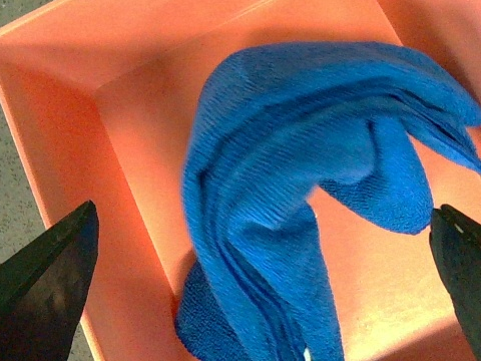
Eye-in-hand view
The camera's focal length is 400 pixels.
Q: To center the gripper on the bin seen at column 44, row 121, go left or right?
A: left
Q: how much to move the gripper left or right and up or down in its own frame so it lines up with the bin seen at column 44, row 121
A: left by 4.5 in / down by 1.8 in
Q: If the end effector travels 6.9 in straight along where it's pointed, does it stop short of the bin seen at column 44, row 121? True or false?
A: false
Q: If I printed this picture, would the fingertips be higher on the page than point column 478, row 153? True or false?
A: false
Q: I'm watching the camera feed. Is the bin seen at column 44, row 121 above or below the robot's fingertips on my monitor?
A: above
